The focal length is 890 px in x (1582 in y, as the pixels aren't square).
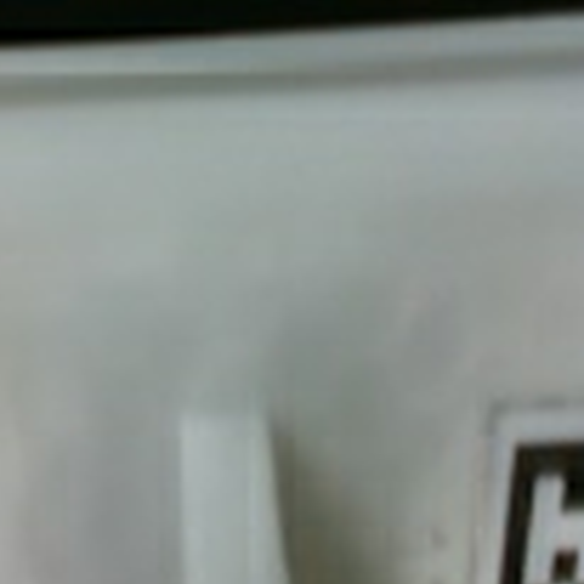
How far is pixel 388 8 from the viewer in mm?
134

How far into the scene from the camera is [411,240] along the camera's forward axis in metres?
0.072

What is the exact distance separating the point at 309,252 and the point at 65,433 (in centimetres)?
2.1

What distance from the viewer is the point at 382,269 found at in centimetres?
7.2

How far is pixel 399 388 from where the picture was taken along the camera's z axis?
7.5 centimetres

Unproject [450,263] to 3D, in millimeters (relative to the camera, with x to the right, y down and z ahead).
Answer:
(12, -1, 73)

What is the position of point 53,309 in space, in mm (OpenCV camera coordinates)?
(-19, 1, 68)

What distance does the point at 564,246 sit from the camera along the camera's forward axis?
7.4 cm

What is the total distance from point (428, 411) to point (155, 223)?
25mm

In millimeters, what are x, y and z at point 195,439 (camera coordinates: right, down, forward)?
(-8, 7, 72)

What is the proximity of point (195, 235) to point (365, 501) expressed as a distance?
21 millimetres

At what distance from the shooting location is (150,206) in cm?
6.7

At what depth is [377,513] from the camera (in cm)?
7.8

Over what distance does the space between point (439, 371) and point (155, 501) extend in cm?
2.4

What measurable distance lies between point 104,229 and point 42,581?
2.0cm

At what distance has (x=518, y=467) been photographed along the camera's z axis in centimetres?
7.9

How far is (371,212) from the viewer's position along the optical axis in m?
0.071
